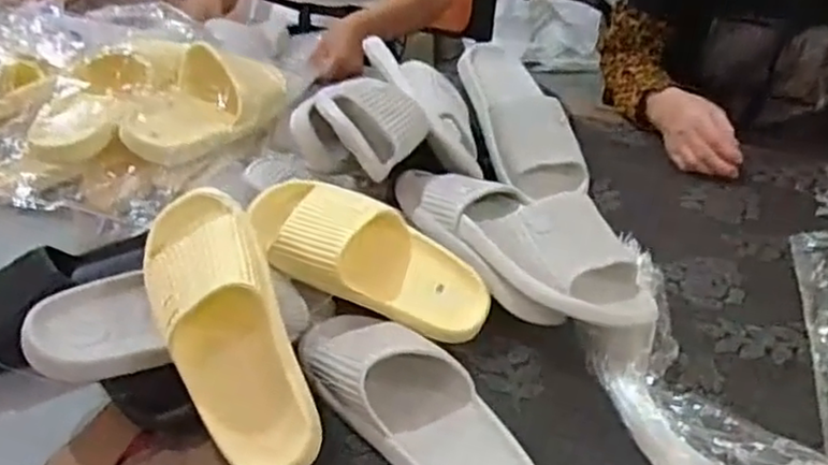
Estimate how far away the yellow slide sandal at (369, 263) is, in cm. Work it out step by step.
Endpoints: (250, 203), (490, 307)
True size ≈ 24.8 cm
Apparent size = √((490 − 250)² + (307 − 203)²) = 262 px
Focal length ≈ 730 px
Depth = focal length × true size ÷ apparent size = 730 × 24.8 ÷ 262 = 69.1 cm
